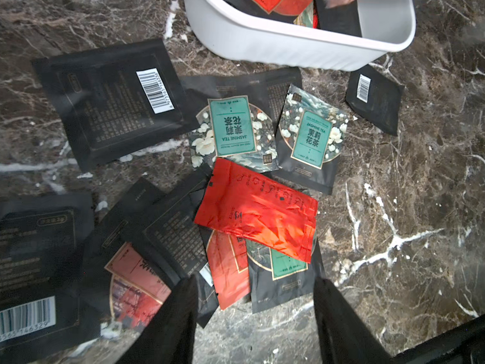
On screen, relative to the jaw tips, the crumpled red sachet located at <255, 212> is higher.
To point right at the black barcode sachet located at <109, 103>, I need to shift 0.113 m left and 0.055 m up.
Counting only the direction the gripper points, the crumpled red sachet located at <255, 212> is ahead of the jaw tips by 0.078 m.
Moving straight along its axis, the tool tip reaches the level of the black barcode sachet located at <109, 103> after 0.101 m.
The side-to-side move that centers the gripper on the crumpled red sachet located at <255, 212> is 0.005 m left.
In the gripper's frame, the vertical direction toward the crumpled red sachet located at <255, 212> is down.
